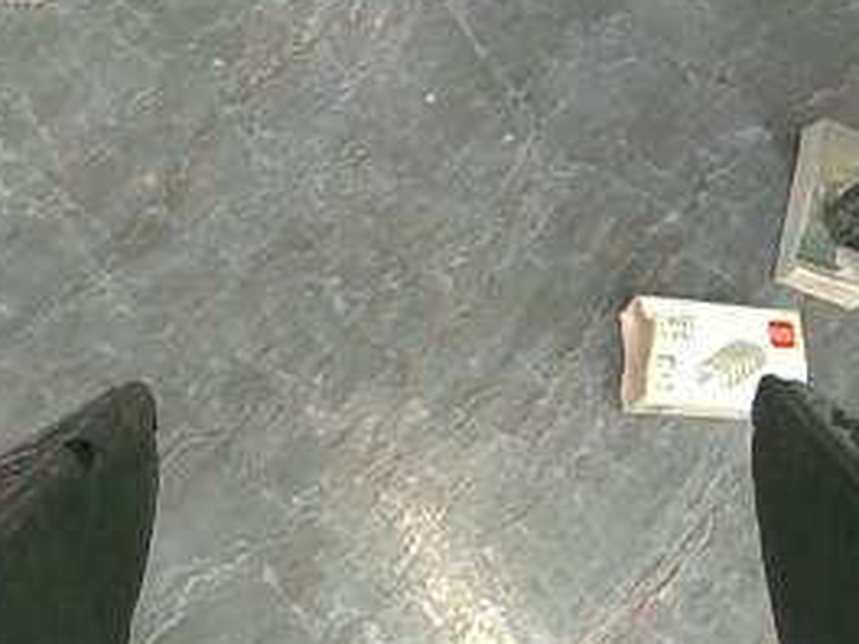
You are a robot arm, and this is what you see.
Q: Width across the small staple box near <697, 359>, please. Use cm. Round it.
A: 3 centimeters
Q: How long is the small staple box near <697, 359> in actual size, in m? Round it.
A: 0.05 meters
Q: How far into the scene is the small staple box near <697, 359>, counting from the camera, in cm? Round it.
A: 37 centimeters
